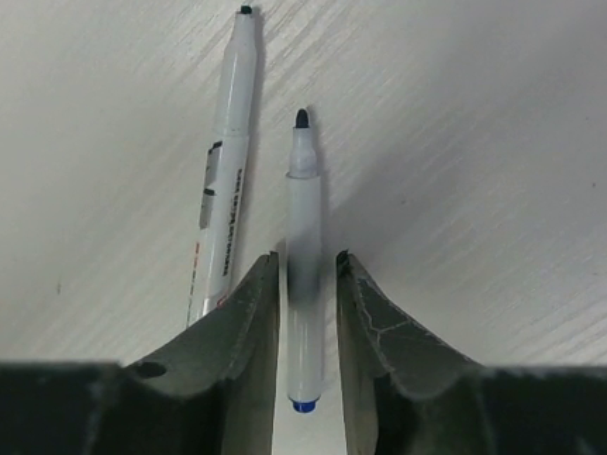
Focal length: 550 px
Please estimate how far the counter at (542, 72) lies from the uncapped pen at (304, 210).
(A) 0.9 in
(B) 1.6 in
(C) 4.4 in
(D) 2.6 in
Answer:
(D)
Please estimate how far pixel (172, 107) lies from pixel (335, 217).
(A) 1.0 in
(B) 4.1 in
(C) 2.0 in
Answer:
(C)
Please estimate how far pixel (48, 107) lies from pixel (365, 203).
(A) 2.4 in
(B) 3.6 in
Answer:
(B)
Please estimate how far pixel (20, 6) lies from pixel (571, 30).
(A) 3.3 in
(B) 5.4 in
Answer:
(B)
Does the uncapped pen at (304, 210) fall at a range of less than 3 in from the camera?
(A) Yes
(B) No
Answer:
(B)
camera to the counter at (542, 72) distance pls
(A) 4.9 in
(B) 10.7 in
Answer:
(A)
